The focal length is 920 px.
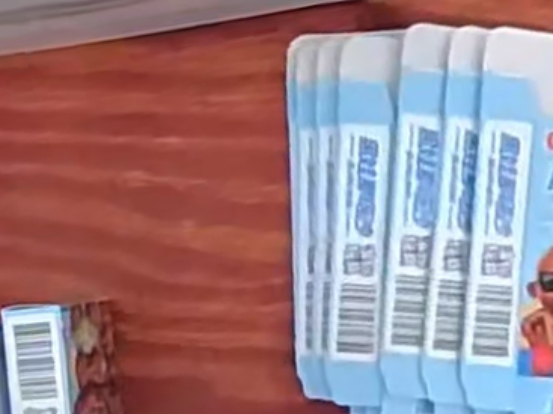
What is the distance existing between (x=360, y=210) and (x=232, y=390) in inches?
3.44

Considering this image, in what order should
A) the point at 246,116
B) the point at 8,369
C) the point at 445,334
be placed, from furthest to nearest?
the point at 246,116
the point at 445,334
the point at 8,369

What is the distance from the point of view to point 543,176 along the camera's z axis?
33.1 centimetres

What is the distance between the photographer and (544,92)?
333 mm

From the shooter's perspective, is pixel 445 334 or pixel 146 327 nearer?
pixel 445 334

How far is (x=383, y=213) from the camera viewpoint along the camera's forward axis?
1.095ft

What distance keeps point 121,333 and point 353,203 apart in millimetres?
106

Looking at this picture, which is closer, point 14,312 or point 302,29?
point 14,312

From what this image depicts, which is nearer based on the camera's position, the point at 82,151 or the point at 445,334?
the point at 445,334

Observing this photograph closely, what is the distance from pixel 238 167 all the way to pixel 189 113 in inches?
1.14

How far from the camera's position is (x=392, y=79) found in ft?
1.105

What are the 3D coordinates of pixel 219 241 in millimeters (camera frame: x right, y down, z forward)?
(-22, 14, 360)

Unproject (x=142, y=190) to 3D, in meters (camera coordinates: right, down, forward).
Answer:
(-0.053, -0.007, 0.361)

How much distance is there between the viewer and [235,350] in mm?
358

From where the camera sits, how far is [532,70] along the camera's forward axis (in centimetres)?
33.2

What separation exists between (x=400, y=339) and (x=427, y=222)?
43mm

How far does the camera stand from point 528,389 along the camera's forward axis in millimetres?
326

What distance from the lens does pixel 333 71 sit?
34.2 cm

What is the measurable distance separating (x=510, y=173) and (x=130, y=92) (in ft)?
0.481

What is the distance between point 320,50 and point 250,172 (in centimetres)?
5.3

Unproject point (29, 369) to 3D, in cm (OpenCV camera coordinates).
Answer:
(-8.0, 5.3, 29.2)

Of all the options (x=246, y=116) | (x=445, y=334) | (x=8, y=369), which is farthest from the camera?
(x=246, y=116)

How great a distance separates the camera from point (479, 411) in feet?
1.063
